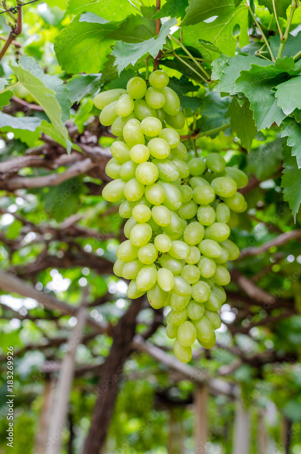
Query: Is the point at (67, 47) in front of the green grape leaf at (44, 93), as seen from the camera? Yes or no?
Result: no
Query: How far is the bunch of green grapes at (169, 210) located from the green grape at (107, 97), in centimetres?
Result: 12.0 cm
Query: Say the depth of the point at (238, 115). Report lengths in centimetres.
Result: 50.4 cm
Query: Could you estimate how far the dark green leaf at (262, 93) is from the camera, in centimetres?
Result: 43.7 cm
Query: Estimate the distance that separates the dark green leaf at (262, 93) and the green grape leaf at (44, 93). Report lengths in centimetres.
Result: 16.8 cm
